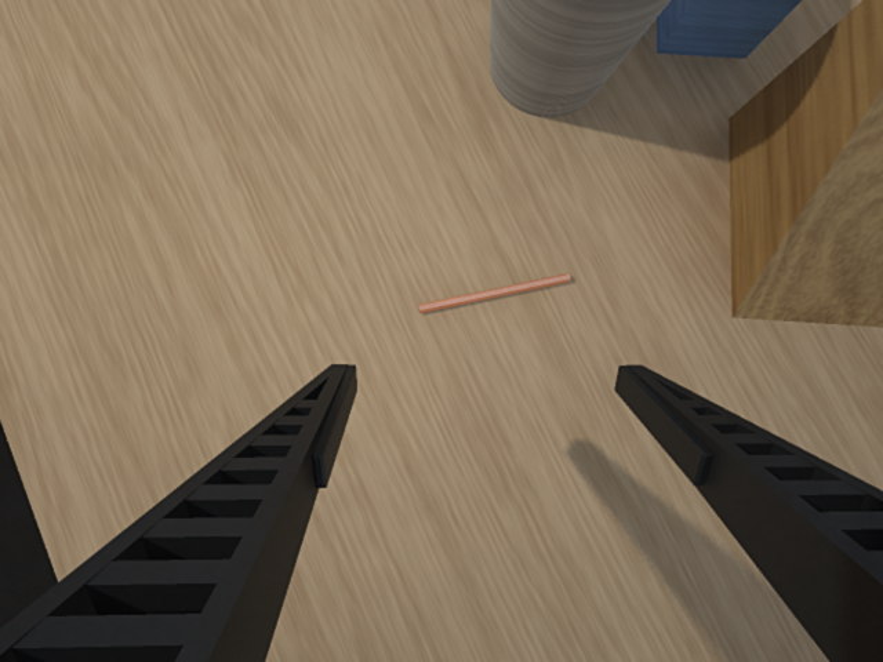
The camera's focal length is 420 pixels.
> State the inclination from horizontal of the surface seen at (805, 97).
90 deg
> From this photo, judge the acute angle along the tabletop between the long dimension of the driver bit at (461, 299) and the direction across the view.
12 deg
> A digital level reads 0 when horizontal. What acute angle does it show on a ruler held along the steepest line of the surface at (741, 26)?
90 deg
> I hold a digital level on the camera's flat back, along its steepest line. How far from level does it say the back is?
7 deg
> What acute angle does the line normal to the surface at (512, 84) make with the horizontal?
7 deg
